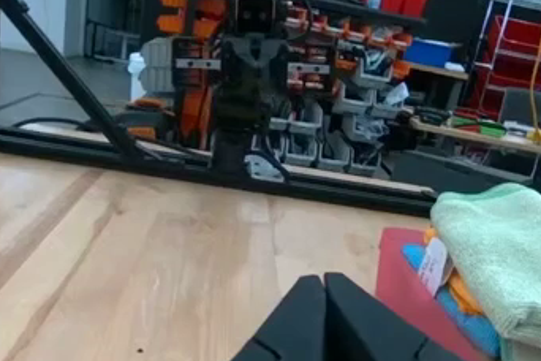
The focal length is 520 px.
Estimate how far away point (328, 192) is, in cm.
77.2
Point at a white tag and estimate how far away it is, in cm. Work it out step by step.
Location: (434, 269)
Opposite edges: (427, 290), (444, 244)
Apparent size = sqrt((444 - 427)^2 + (290 - 244)^2) = 49 px
Actual size ≈ 4.0 cm
Depth = focal length * actual size / apparent size = 520 * 4.0 / 49 = 42.4 cm
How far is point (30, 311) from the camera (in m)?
0.394
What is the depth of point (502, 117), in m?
2.966
